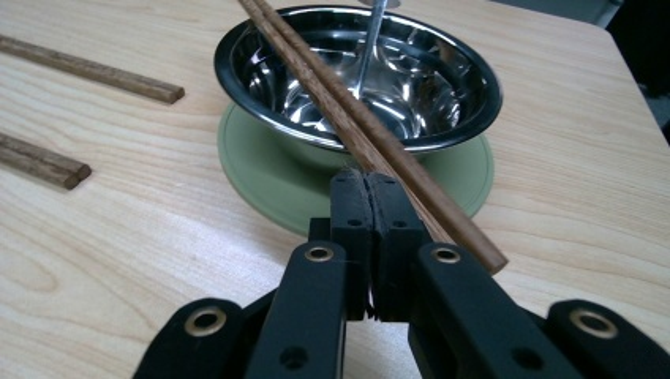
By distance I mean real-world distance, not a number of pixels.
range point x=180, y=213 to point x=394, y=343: 109 millimeters
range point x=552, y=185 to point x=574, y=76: 161 millimeters
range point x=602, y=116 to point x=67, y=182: 346 millimeters
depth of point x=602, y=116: 258 millimeters
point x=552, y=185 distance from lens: 199 millimeters
